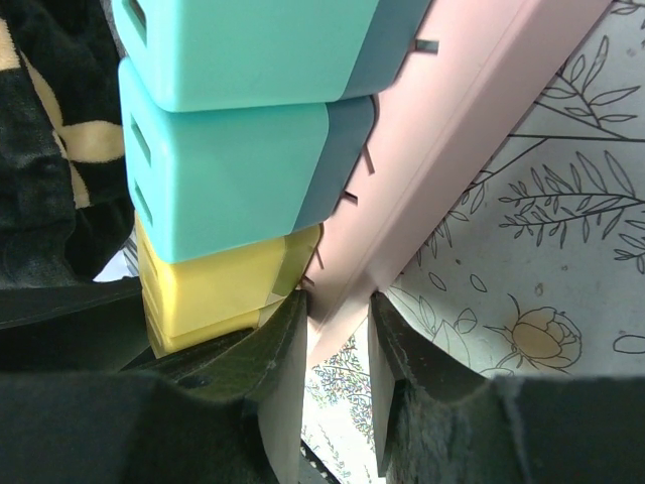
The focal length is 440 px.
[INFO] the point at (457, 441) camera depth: 4 cm.
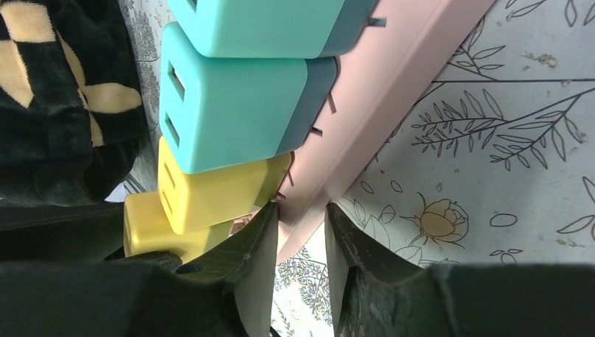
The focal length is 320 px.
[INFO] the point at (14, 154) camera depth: 32 cm.
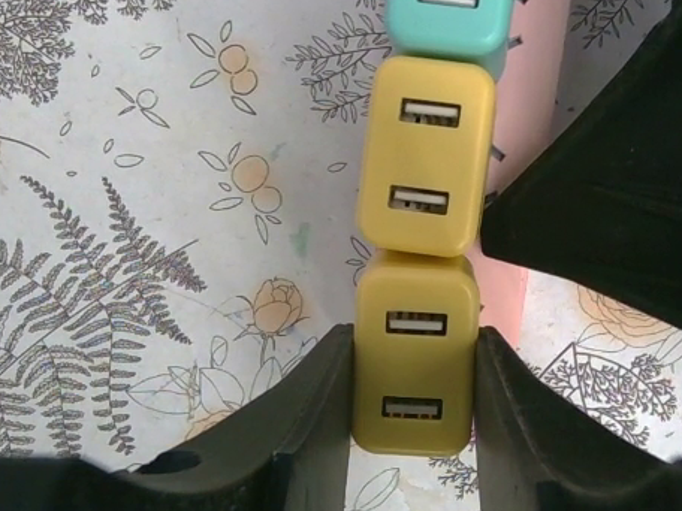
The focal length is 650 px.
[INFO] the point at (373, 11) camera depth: 20 cm.
